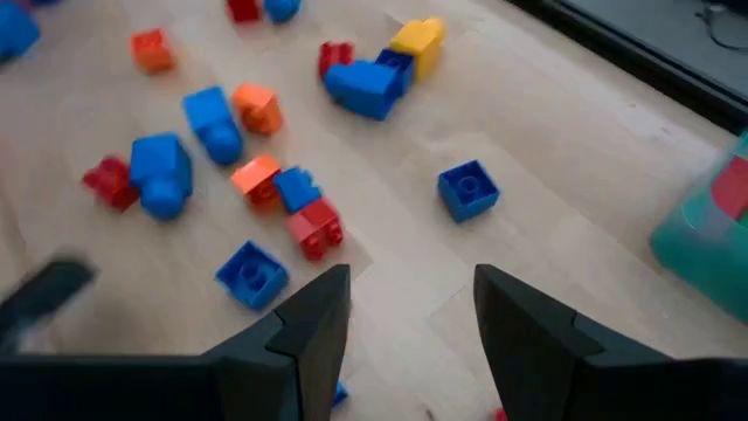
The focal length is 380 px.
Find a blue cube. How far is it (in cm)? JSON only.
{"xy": [469, 192], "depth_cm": 26.1}
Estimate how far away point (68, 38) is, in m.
0.392
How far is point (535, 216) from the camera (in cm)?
27.6
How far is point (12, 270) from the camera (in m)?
0.263
